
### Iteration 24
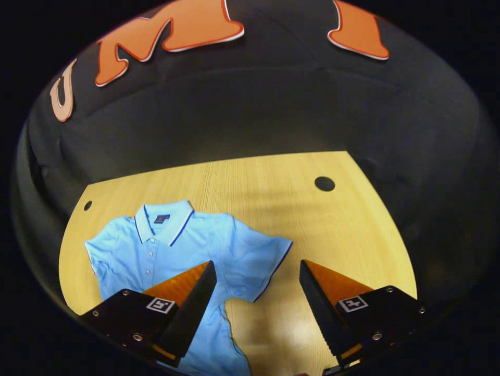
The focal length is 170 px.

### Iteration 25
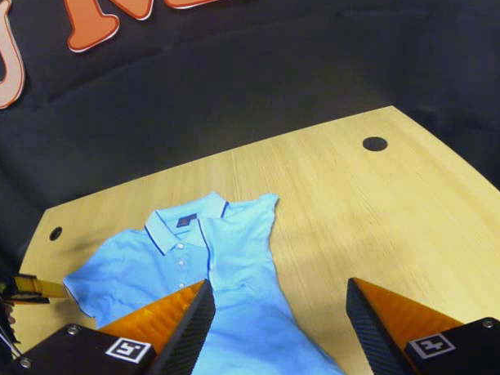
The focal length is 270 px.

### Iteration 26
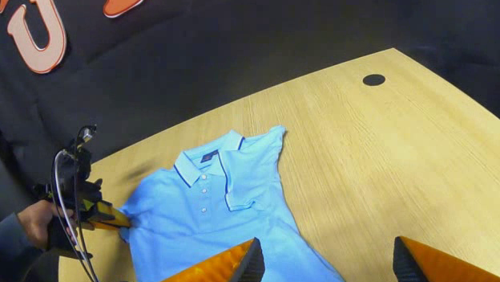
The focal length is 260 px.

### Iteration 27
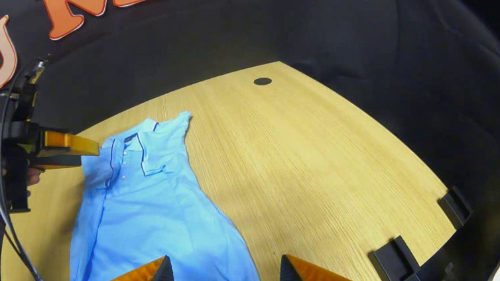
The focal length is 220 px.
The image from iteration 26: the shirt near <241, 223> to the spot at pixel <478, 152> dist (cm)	36.4
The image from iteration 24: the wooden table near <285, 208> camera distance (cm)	33.6
